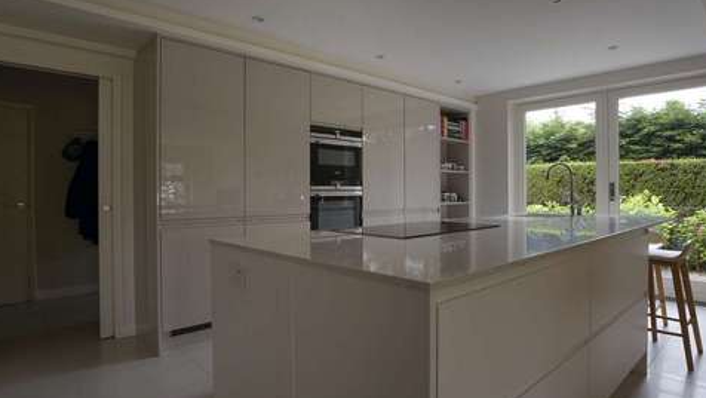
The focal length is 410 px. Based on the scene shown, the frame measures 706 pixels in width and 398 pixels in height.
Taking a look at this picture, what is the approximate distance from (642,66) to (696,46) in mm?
558

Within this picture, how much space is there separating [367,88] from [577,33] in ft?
6.41

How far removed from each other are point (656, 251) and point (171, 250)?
3414 millimetres

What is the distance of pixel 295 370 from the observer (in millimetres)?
1372

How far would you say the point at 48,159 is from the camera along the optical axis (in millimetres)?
4601

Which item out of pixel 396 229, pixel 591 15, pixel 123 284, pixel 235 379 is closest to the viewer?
pixel 235 379

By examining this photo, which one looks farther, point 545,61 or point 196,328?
point 545,61

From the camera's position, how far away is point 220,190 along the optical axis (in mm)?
3221

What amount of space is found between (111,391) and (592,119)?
496 centimetres

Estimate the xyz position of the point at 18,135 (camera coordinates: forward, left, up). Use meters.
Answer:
(4.43, 3.30, 0.63)

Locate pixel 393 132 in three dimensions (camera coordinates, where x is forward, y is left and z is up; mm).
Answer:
(4443, -453, 713)

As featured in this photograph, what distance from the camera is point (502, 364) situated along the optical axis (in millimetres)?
1217

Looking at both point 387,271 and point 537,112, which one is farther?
point 537,112

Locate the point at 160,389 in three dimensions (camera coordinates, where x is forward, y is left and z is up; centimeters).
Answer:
(247, 108, -108)

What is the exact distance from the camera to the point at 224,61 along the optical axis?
323 centimetres

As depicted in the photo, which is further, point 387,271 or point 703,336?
point 703,336

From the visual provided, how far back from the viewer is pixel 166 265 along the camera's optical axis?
9.88 ft

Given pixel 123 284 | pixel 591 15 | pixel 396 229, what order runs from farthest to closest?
pixel 123 284, pixel 591 15, pixel 396 229

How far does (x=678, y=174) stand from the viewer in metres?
3.91

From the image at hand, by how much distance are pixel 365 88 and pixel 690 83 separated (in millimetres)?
3213

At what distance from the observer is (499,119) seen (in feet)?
17.1

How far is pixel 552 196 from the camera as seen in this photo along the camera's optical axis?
4940 mm

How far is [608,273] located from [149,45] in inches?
131
